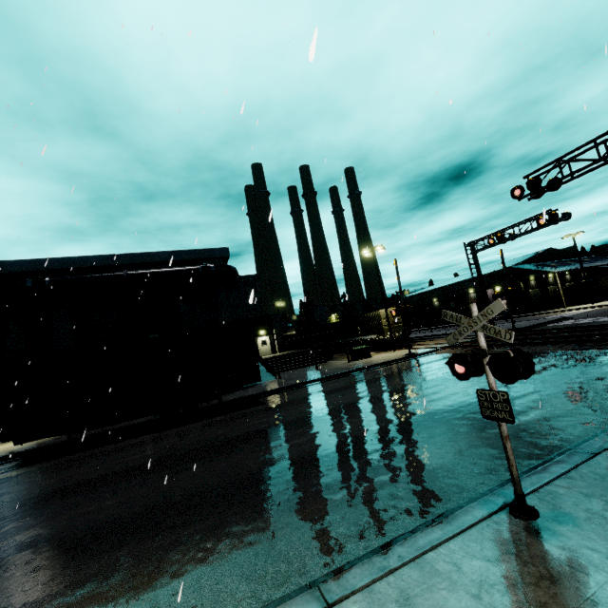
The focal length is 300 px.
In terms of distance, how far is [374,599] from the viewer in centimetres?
317

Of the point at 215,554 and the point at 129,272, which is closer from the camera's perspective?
the point at 215,554

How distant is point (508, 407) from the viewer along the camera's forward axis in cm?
398

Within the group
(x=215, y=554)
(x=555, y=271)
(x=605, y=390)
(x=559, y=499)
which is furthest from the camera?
(x=555, y=271)

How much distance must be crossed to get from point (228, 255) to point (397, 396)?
16.2 metres

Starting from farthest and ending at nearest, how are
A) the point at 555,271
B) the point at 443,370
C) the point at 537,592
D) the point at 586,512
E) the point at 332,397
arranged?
the point at 555,271
the point at 443,370
the point at 332,397
the point at 586,512
the point at 537,592

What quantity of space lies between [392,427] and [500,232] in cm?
2548

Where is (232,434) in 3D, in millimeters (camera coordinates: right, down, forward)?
(-2711, 4938, 11492)

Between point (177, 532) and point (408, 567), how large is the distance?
429 cm

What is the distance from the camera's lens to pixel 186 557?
4.85 meters

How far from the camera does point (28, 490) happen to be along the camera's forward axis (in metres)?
9.48

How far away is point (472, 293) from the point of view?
56688 millimetres

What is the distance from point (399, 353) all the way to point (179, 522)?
22.3m

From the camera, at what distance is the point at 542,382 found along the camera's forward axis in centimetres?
1068

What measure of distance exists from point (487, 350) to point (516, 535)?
2234 mm

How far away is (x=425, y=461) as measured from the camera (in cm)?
654

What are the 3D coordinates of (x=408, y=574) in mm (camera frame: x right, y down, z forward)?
(1168, 3035, 3414)

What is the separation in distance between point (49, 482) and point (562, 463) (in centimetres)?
1386

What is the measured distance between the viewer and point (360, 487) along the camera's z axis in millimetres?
5957

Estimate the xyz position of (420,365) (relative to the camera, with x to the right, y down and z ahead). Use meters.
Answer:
(7.41, 3.90, 19.36)

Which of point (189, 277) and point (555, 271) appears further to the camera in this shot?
point (555, 271)

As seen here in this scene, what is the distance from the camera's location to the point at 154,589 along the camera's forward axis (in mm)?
4285
